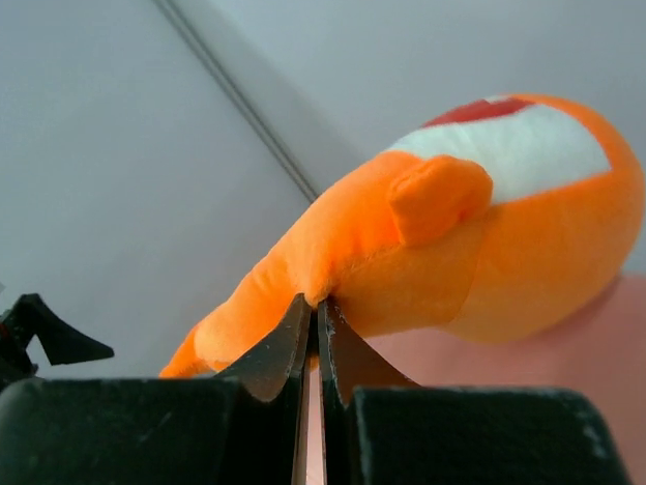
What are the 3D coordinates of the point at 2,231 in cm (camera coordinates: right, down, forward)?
(-55.4, -1.9, 69.7)

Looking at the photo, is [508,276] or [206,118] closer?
[508,276]

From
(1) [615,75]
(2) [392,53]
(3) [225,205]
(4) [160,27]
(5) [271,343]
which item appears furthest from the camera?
(3) [225,205]

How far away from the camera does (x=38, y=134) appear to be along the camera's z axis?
70.3 centimetres

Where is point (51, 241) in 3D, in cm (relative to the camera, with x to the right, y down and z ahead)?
(-49.8, -0.1, 74.0)

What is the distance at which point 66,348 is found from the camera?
50.5 centimetres

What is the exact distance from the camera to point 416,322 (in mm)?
147

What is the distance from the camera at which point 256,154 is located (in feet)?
3.104

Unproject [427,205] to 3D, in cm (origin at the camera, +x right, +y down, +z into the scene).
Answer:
(3.3, -1.2, 12.9)

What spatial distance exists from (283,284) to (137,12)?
82.8 cm

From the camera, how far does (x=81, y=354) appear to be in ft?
1.681

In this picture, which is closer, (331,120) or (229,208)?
(331,120)

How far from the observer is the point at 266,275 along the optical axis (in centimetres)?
15.3

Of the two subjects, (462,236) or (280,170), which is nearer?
(462,236)

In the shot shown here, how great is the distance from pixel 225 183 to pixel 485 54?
2.024 feet

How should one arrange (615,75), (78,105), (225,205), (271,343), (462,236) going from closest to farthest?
1. (271,343)
2. (462,236)
3. (615,75)
4. (78,105)
5. (225,205)

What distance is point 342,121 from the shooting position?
29.30 inches

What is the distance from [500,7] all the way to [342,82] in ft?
0.966

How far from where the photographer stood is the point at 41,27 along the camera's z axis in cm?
68.2

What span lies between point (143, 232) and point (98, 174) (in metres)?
0.138

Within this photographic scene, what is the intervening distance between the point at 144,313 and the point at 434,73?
2.374ft

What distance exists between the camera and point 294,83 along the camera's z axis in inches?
29.61

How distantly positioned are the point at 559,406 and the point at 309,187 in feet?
3.305
